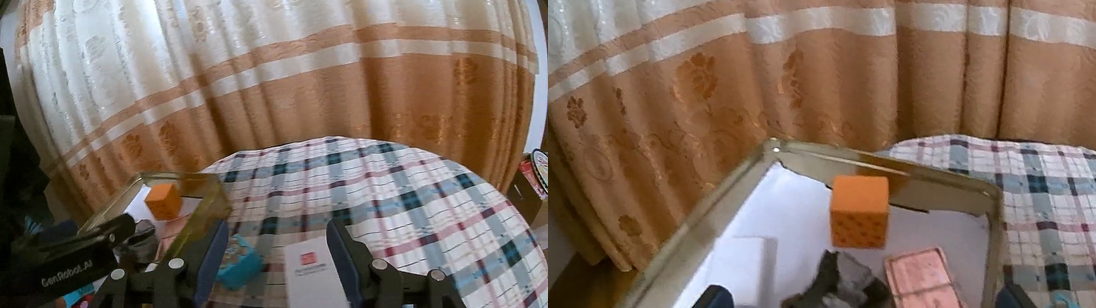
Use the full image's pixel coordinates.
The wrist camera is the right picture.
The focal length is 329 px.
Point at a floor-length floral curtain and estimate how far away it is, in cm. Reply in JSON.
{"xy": [873, 16], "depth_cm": 33.5}
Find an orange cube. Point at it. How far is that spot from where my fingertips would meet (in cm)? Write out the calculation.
Where the fingertips would meet: pixel (862, 281), depth ≈ 13.1 cm
Orange cube: pixel (860, 210), depth ≈ 21.7 cm
Forward = object depth - fingertip depth = 21.7 - 13.1 = 8.6 cm
Right of the fingertips ≈ -0.1 cm
Down from the fingertips ≈ -2.5 cm
Total distance = √(forward² + right² + down²) = √(8.6² + (-0.1)² + (-2.5)²) = 9.0 cm
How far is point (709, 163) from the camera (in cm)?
52.7
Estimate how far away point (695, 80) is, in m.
0.447
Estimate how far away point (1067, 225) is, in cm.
25.0
